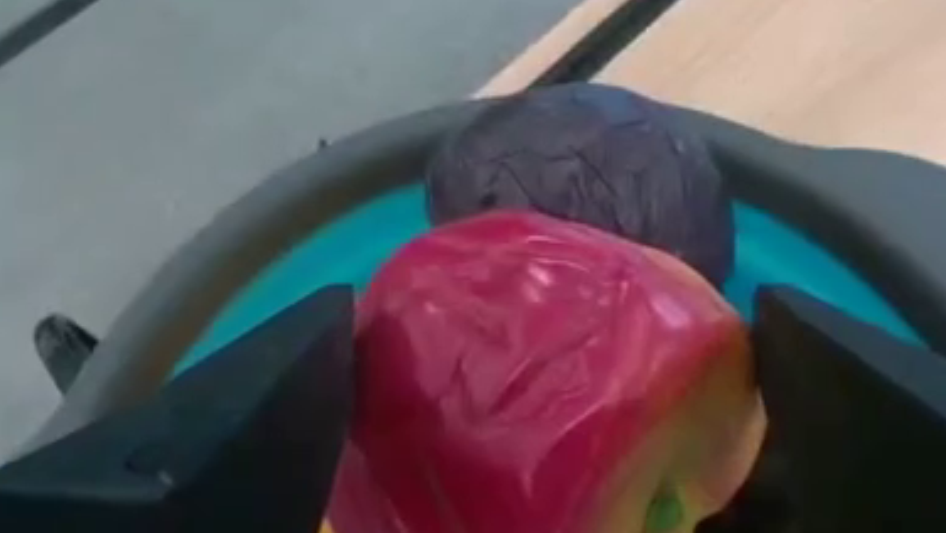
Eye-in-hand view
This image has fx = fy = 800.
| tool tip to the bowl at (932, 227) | 0.10 m |
